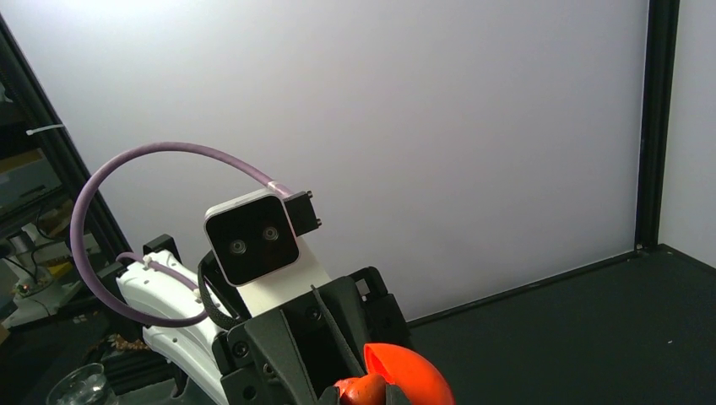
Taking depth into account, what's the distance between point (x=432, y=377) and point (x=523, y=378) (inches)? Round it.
21
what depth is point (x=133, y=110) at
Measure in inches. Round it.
22
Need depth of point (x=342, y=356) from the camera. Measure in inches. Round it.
7
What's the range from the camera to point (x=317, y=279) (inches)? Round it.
8
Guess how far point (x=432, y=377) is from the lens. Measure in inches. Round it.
5
